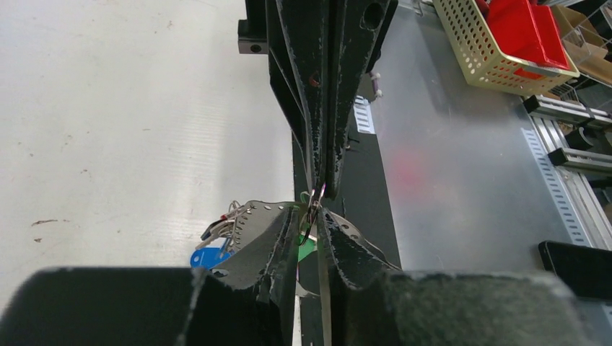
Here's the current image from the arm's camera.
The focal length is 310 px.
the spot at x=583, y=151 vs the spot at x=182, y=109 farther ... spot at x=583, y=151
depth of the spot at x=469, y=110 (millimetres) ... 554
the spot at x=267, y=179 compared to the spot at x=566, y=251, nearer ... spot at x=267, y=179
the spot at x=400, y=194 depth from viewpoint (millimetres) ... 417
